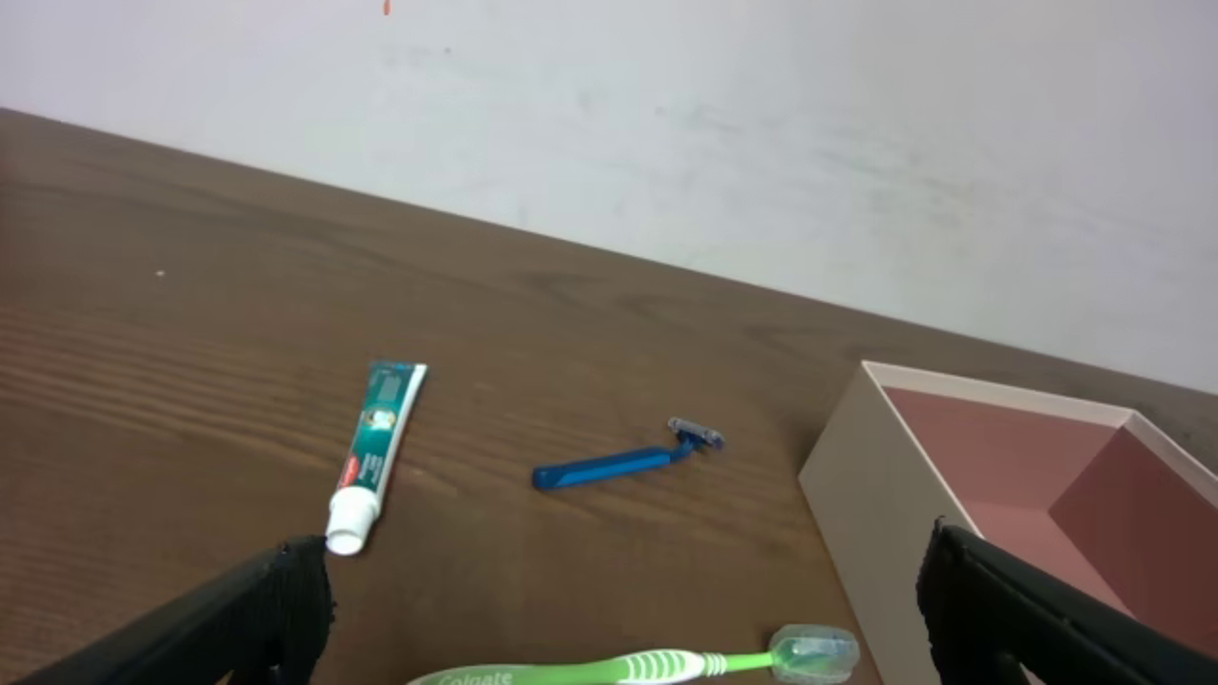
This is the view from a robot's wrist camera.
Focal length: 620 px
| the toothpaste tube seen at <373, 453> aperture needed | 2 cm |
